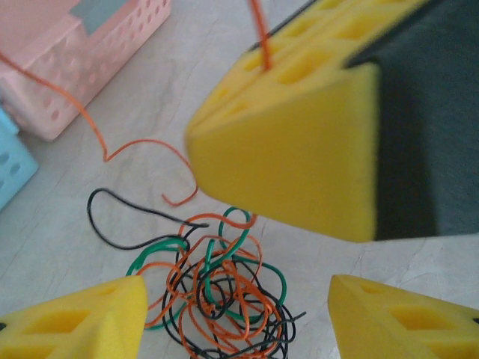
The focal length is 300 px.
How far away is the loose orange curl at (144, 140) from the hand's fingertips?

188 mm

